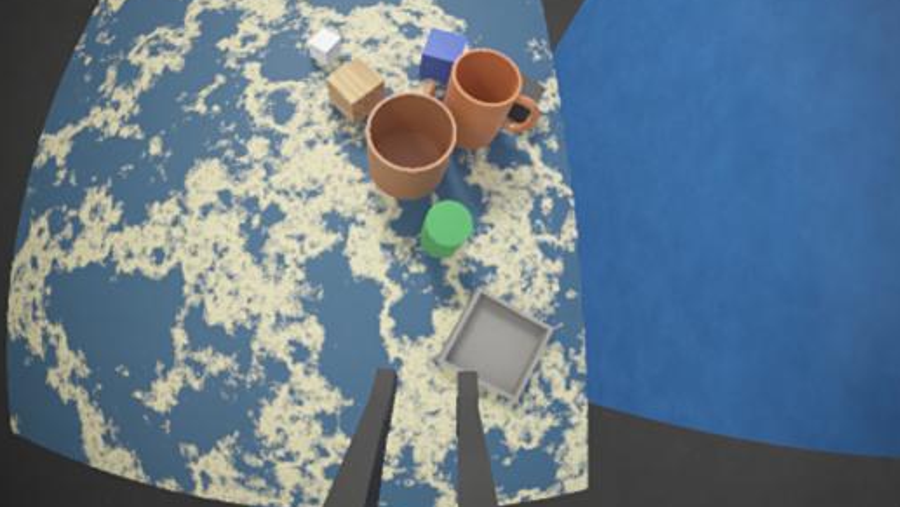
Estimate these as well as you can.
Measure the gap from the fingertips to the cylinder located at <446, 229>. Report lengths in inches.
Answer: Approx. 10.6 in
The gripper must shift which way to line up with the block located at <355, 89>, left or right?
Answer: Left
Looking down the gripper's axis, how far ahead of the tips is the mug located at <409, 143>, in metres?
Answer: Approx. 0.382 m
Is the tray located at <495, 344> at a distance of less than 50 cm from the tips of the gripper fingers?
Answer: Yep
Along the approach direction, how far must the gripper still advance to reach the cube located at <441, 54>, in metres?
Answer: Approx. 0.416 m
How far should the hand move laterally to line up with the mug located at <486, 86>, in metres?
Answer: 0.042 m right
